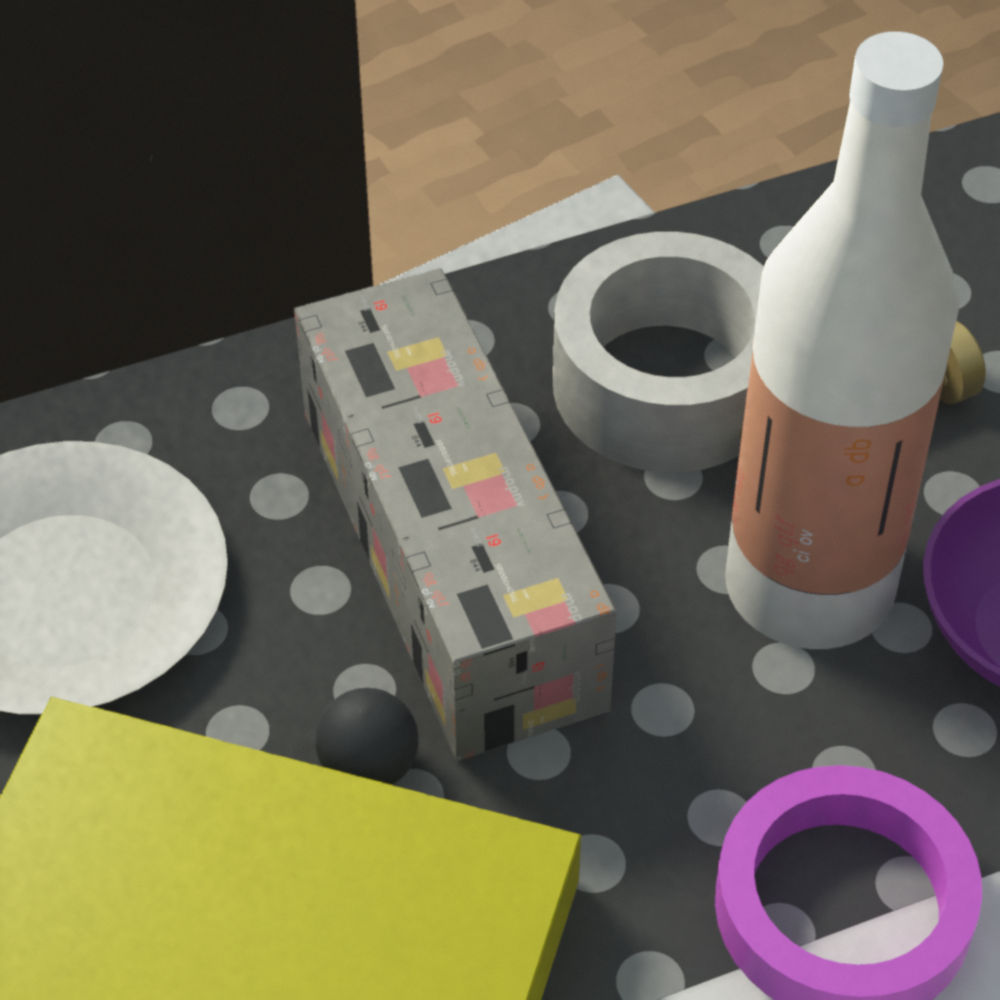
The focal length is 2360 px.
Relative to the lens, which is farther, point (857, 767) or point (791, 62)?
point (791, 62)

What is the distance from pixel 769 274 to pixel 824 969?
267 mm

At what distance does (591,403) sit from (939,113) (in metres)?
1.539

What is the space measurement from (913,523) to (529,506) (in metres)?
0.196

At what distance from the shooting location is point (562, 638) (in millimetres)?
951

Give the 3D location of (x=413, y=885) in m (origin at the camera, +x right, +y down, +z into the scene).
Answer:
(-0.033, 0.149, 0.914)

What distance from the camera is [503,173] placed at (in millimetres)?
2453

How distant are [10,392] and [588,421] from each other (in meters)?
0.553

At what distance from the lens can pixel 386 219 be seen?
7.912 feet

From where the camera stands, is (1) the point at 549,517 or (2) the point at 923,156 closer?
(2) the point at 923,156

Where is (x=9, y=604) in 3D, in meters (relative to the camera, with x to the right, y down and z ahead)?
(-0.216, 0.046, 1.039)

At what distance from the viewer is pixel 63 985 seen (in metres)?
0.888

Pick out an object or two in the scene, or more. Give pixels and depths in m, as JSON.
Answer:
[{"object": "ball", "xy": [367, 735], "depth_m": 0.954}]

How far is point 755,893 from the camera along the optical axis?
927mm

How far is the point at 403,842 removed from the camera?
926mm

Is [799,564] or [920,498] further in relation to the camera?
[920,498]

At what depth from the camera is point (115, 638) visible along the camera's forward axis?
1028 millimetres

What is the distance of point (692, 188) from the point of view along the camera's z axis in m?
2.439
